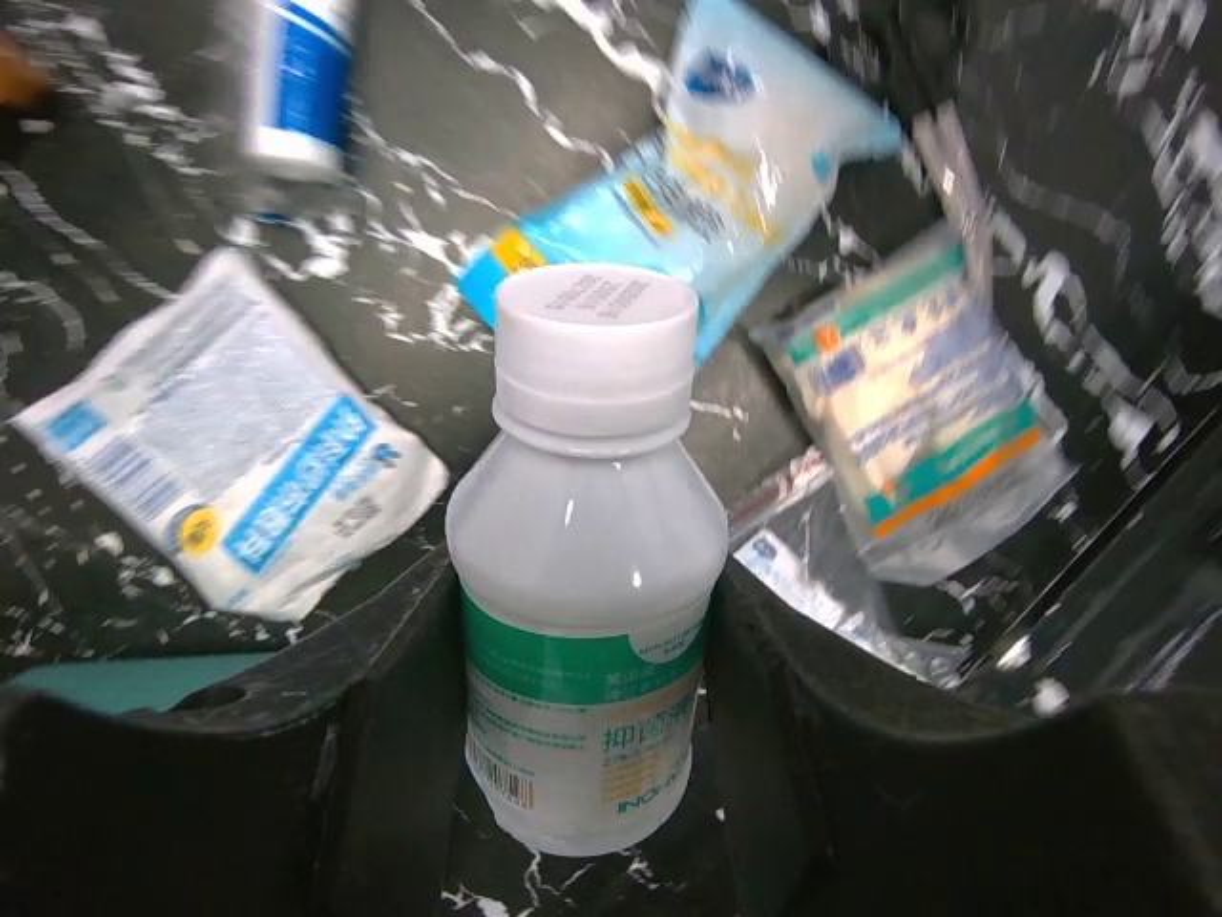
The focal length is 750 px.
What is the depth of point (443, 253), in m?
0.275
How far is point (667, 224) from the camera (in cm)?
26.4
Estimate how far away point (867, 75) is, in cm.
28.5
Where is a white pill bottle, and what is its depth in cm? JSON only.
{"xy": [583, 526], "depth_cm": 10.6}
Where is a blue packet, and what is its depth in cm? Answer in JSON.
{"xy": [722, 190], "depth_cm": 26.1}
